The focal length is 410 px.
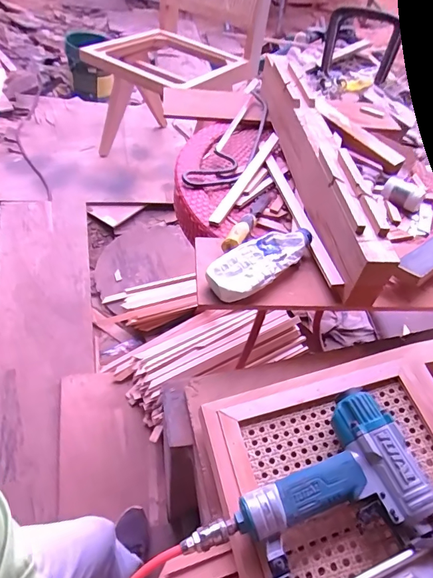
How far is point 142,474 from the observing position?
1195 millimetres

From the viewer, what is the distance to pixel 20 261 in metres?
1.475

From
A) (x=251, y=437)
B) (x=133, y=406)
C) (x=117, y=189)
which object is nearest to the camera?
(x=251, y=437)

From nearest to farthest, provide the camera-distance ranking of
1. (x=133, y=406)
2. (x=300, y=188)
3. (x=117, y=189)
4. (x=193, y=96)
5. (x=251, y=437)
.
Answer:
(x=251, y=437) → (x=300, y=188) → (x=193, y=96) → (x=133, y=406) → (x=117, y=189)

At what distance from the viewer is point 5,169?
1748 mm

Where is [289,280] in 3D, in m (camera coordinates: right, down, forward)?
(0.118, -0.013, 0.658)

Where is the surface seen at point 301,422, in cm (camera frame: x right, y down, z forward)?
(11.0, 17.3, 53.0)

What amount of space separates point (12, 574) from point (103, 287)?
126.2cm

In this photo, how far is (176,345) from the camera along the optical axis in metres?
1.288

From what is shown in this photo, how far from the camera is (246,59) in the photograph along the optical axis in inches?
70.26

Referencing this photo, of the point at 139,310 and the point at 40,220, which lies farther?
the point at 40,220

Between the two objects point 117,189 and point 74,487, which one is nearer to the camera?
point 74,487

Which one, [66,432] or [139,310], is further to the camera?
[139,310]

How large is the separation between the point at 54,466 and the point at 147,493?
0.281 m

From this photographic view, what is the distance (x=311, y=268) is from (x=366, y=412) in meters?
0.269

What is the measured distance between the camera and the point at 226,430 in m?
0.520

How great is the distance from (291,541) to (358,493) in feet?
0.309

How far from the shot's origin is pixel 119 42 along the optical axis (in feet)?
5.615

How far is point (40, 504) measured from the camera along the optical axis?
3.642ft

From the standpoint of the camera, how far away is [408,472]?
0.438 metres

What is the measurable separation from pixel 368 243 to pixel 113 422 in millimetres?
991

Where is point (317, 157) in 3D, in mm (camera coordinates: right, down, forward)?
(184, -240, 744)

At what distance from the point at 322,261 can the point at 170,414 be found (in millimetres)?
339
